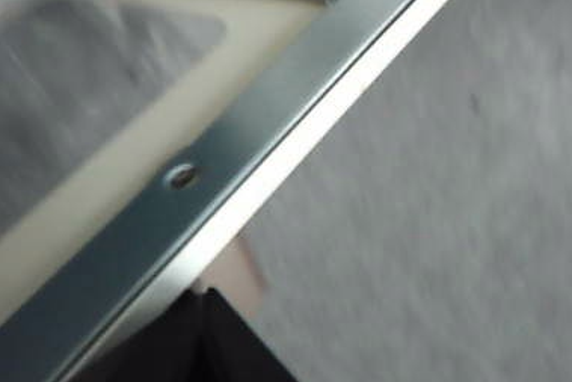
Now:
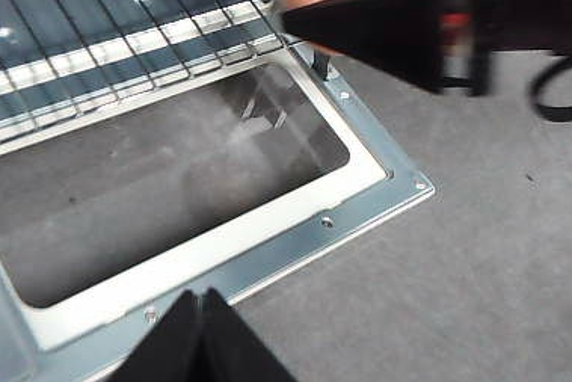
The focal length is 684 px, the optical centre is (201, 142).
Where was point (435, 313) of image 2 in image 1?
out of view
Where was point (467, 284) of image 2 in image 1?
[418, 317]
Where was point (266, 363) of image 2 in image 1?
on the gripper
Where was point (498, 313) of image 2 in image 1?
[464, 346]
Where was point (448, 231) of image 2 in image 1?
[383, 237]
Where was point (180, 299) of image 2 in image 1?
on the gripper
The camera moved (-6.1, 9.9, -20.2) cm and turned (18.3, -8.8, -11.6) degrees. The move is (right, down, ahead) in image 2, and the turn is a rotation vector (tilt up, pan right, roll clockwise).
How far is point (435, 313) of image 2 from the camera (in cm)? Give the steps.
In image 1: out of view, so can't triangulate
Depth by eye ≈ 43.4 cm
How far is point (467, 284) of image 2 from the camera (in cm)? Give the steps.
In image 1: (418, 317)
Lens distortion: small
With the camera's turn undone = (418, 317) rotated by (-18.3, 8.8, 11.6) degrees = (514, 668)
Shift in y = 668 − 284 = 384 px
Pixels from centre = 668 − 142 = 526 px
Depth = (focal length × move down − pixels from centre × move ahead) / shift = (684 × 9.9 − 526 × (-20.2)) / 384 = (6771.6 − (-10625.2)) / 384 = 17396.8 / 384 = 45.3 cm
